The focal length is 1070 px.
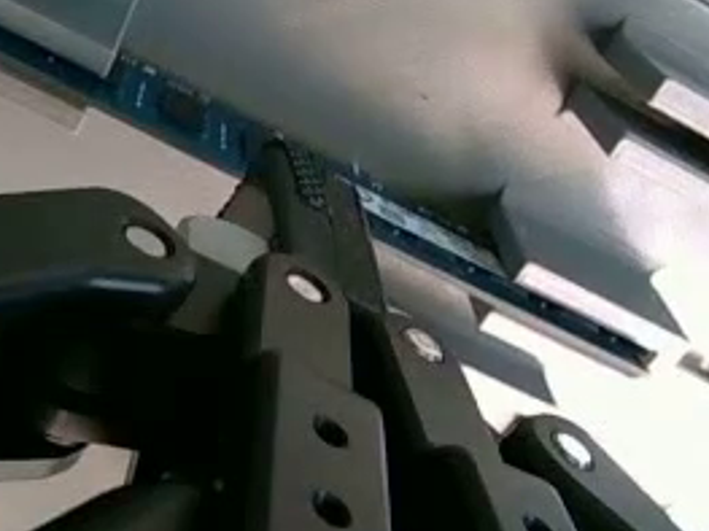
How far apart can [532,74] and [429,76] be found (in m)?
0.018

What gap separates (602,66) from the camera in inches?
7.55

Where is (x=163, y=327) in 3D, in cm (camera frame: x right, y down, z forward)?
(-2.0, 0.7, 11.2)

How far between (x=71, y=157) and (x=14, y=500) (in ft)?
0.280

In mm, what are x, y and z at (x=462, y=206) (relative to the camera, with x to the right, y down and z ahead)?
(19, -11, 202)

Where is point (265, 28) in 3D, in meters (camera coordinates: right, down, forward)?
(-0.015, -0.040, 0.183)

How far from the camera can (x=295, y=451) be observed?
0.299 feet

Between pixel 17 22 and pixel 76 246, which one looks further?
pixel 17 22

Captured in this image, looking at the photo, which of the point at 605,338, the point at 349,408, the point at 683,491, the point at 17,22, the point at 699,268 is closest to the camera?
the point at 349,408

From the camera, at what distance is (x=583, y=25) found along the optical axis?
18.8cm

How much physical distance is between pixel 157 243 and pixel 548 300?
92 mm

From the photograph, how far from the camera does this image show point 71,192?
116 mm

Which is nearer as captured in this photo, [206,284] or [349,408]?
[349,408]

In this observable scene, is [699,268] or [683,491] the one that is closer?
[699,268]

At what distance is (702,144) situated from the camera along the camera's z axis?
18.1 centimetres

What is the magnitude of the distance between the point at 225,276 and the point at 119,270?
0.070 feet

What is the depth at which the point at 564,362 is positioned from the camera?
22.4 centimetres

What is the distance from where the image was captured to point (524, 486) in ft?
0.348

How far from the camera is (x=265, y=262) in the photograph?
124mm

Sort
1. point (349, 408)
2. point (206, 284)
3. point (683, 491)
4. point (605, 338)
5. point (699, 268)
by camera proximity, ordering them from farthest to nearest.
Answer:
1. point (683, 491)
2. point (699, 268)
3. point (605, 338)
4. point (206, 284)
5. point (349, 408)

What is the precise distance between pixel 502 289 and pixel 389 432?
0.253 ft

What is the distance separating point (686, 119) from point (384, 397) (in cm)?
8.1

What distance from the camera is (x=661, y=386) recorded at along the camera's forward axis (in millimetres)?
234
